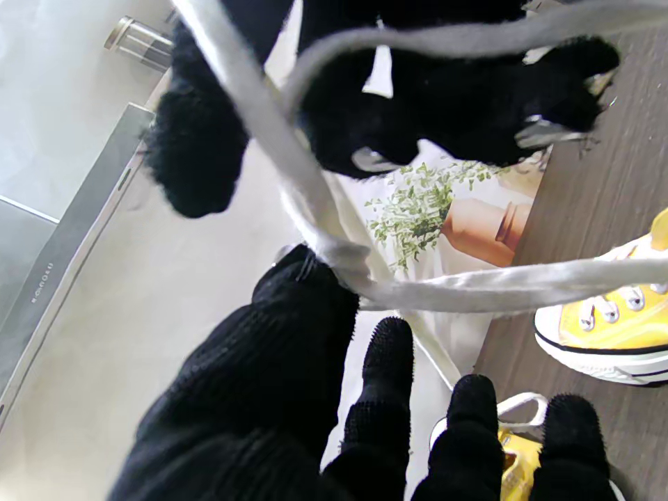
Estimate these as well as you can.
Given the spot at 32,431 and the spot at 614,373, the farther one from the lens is the spot at 32,431.
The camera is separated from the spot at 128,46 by 58.5 cm.
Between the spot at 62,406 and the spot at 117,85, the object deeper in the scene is the spot at 117,85.
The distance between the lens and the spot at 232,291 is 50.7 cm.
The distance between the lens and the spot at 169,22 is 59.3 cm.
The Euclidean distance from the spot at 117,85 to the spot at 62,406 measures 43.7 cm.
